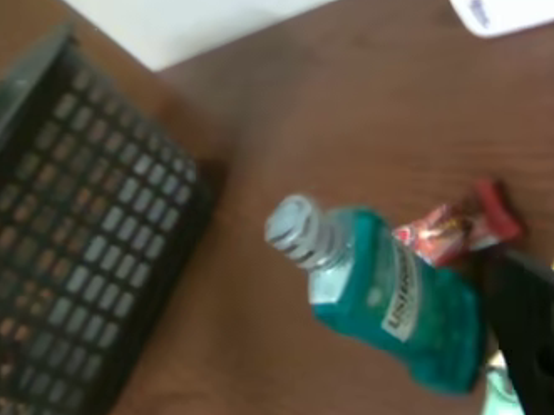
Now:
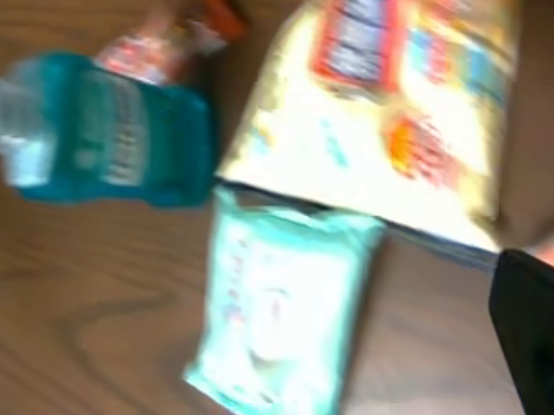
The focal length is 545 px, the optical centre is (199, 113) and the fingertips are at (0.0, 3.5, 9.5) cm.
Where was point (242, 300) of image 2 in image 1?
out of view
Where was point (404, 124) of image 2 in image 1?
out of view
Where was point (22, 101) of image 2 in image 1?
[334, 233]
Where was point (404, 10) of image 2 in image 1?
out of view
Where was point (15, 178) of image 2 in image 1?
[315, 295]
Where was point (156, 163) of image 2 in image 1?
[422, 327]
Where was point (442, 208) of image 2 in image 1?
out of view
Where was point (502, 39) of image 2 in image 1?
out of view
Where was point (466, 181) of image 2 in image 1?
out of view
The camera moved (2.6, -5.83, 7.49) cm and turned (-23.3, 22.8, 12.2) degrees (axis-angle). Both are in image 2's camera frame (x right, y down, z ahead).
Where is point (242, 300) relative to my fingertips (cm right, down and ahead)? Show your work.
In image 1: out of view, so can't triangulate
Estimated depth: about 26.9 cm
Right of the camera = (x - centre x) * depth / focal length = (242 - 199) * 26.9 / 545 = 2.1 cm
Down from the camera = (y - centre y) * depth / focal length = (300 - 113) * 26.9 / 545 = 9.2 cm
From the fingertips = (right, down, depth) - fingertips = (2.1, 9.2, 26.9) - (0.0, 3.5, 9.5) = (2.1, 5.7, 17.4) cm
If I closed now, would that point be between the fingertips? no
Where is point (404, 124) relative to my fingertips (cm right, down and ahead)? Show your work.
In image 1: out of view, so can't triangulate
Estimated depth: about 24.6 cm
Right of the camera = (x - centre x) * depth / focal length = (404 - 199) * 24.6 / 545 = 9.3 cm
Down from the camera = (y - centre y) * depth / focal length = (124 - 113) * 24.6 / 545 = 0.5 cm
From the fingertips = (right, down, depth) - fingertips = (9.3, 0.5, 24.6) - (0.0, 3.5, 9.5) = (9.3, -3.0, 15.1) cm
If I closed now, would that point be between the fingertips? no
